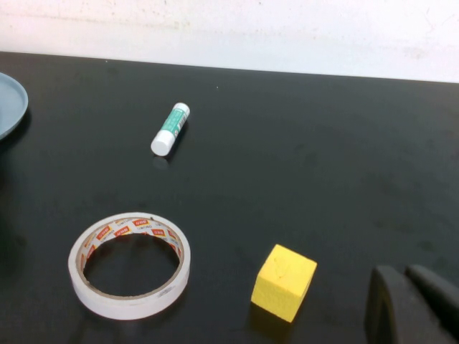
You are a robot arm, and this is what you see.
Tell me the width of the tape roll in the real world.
Around 9.2 cm

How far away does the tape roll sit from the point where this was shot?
Around 32.2 cm

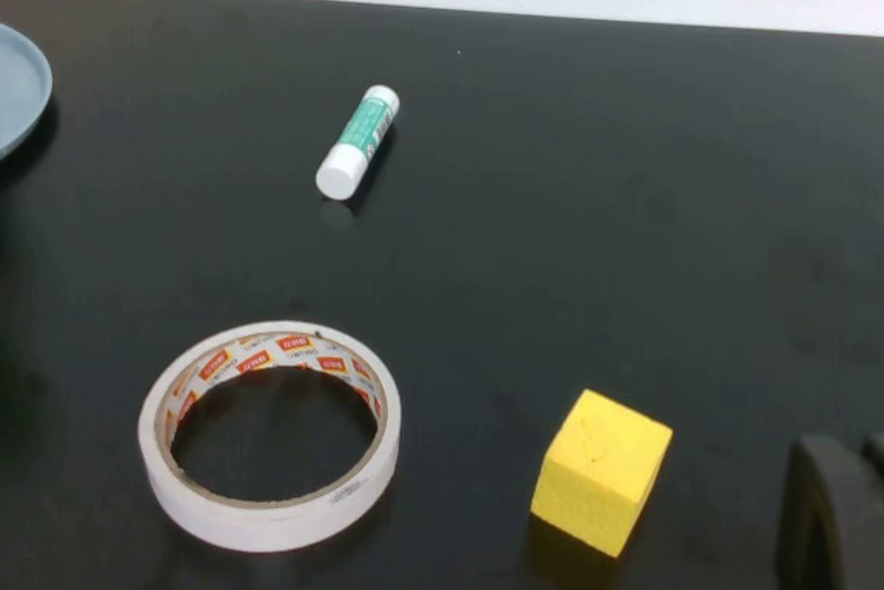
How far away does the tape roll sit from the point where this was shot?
Around 32.2 cm

